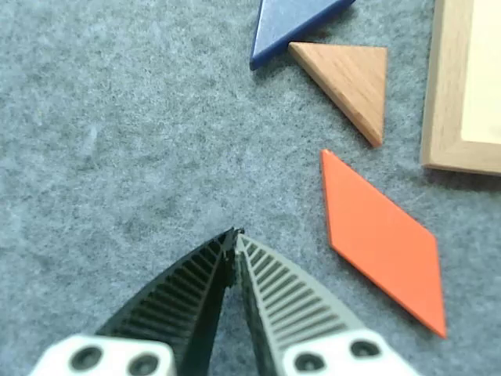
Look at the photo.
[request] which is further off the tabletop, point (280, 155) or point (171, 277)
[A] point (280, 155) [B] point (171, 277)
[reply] B
